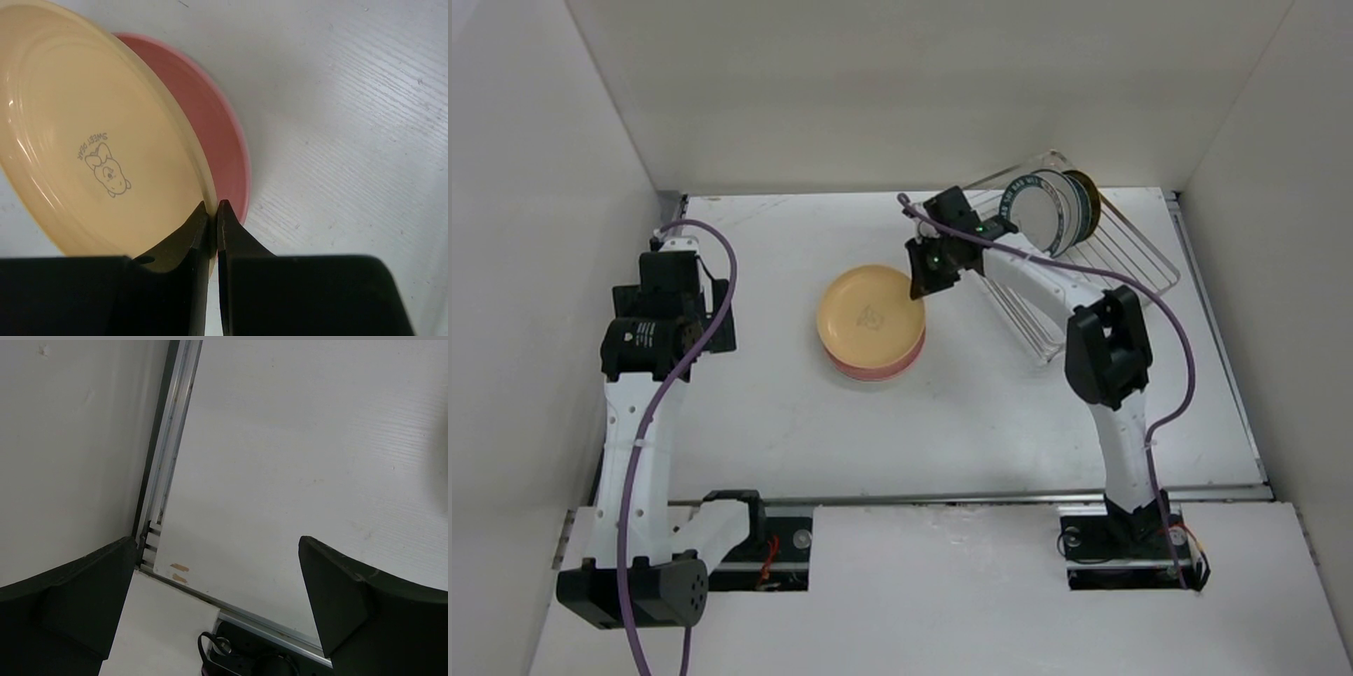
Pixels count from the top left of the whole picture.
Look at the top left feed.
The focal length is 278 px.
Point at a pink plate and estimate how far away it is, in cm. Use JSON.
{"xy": [224, 150], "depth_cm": 21.6}
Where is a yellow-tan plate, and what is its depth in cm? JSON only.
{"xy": [98, 140], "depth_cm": 17.4}
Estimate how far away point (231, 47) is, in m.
0.20
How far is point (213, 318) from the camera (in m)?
0.28
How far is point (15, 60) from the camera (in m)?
0.17
